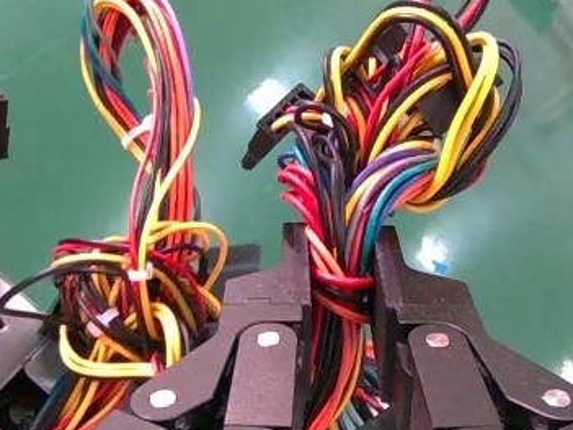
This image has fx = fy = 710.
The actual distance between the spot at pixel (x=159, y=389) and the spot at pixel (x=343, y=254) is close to 55 millimetres.
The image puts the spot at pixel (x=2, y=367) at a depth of 213 millimetres.
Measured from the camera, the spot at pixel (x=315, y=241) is 147 millimetres away.
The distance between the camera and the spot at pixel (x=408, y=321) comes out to 118 millimetres.
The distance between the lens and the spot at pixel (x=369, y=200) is 142 millimetres.
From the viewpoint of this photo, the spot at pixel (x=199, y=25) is 2167 millimetres away.
